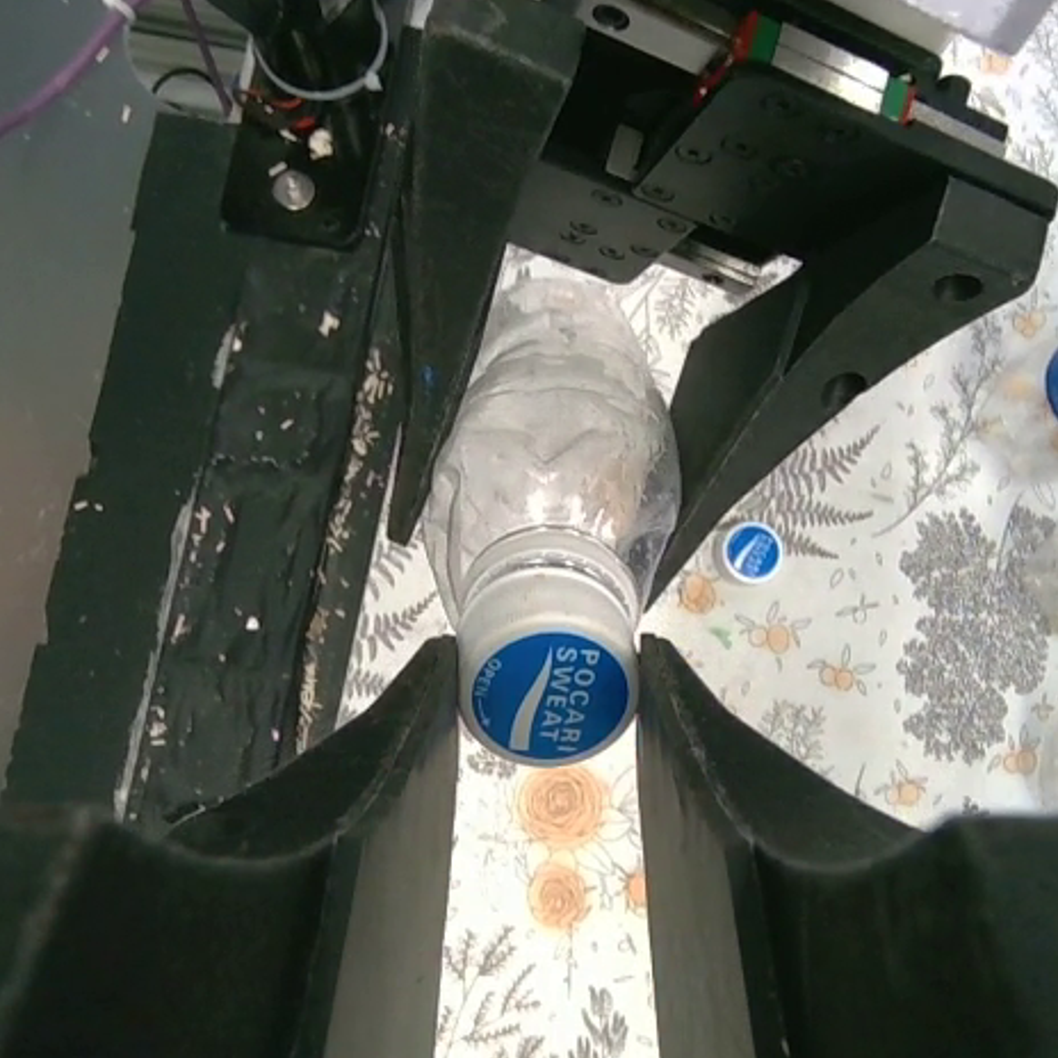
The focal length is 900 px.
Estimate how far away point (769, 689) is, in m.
0.423
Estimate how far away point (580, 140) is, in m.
0.176
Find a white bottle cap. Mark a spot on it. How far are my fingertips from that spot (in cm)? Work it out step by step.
Where the fingertips would meet: pixel (553, 656), depth: about 14.9 cm
White bottle cap: pixel (548, 635), depth: about 13.6 cm
Ahead = object depth - fingertip depth = 13.6 - 14.9 = -1.3 cm
Right of the fingertips: about -0.1 cm
Down from the fingertips: about -0.5 cm
Distance = sqrt(ahead^2 + right^2 + down^2) = sqrt((-1.3)^2 + (-0.1)^2 + (-0.5)^2) = 1.4 cm
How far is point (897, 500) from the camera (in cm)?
43.8
